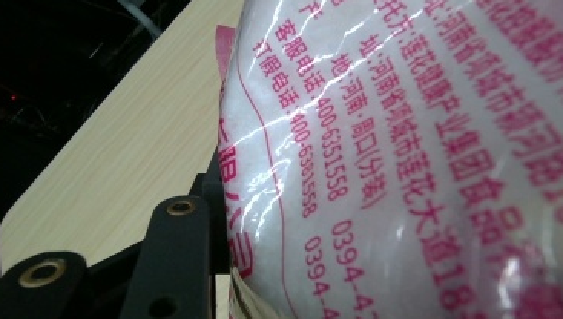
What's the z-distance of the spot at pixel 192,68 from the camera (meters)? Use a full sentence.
From the lens, the spot at pixel 192,68 is about 0.367 m away.
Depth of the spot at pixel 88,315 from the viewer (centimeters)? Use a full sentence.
In this image, the depth of the spot at pixel 88,315 is roughly 6.2 cm.
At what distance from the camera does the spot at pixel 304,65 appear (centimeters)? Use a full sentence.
The z-distance from the camera to the spot at pixel 304,65 is 8.1 cm.
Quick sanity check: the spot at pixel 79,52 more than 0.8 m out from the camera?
Yes
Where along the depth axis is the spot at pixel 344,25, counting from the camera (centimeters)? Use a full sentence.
The estimated depth of the spot at pixel 344,25 from the camera is 7.6 cm.
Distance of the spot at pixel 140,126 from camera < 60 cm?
Yes
